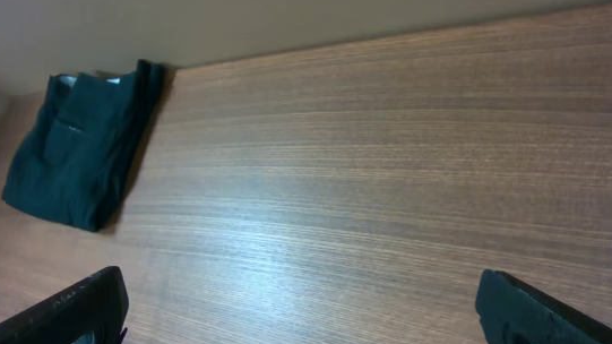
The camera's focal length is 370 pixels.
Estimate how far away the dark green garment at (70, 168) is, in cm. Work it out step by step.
Actual span ~ 24.0 cm
Edge pixels: (52, 221), (103, 80)
Span in pixels = sqrt((103 - 52)**2 + (221 - 80)**2) = 150 px
Depth = focal length * actual span / span in pixels = 370 * 24.0 / 150 = 59.2 cm
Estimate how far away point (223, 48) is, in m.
0.517
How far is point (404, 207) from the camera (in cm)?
34.1
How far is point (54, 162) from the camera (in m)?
0.586
